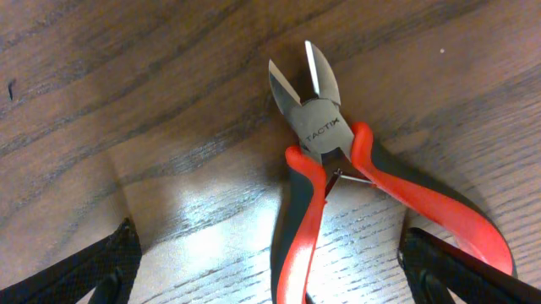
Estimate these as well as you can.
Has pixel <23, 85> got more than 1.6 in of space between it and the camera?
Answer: Yes.
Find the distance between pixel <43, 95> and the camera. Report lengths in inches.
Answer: The depth is 3.2 in.
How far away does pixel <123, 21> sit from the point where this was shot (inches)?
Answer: 2.9 in.
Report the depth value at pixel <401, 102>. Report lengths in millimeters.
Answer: 81 mm or so.
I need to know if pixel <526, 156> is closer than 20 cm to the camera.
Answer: Yes.
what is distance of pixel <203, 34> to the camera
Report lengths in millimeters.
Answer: The depth is 75 mm.
